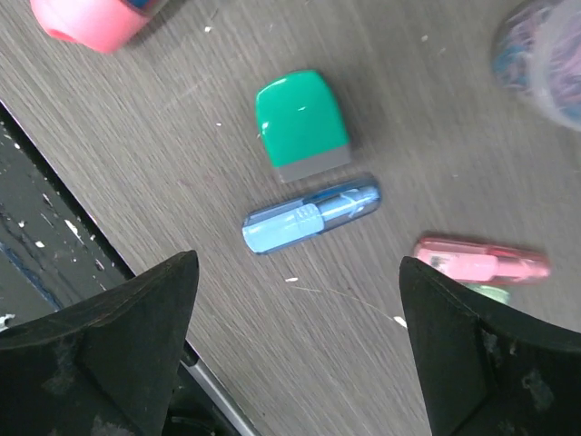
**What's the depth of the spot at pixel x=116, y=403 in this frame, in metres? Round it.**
0.09 metres from the camera.

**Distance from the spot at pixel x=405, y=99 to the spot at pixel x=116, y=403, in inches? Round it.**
Close to 8 inches.

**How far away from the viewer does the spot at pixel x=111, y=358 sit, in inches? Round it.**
I'd say 3 inches.

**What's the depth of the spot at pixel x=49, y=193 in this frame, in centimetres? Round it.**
It's roughly 25 centimetres from the lens.

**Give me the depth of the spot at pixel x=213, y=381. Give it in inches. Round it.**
Approximately 12 inches.

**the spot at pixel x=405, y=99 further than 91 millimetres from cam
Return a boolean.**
True

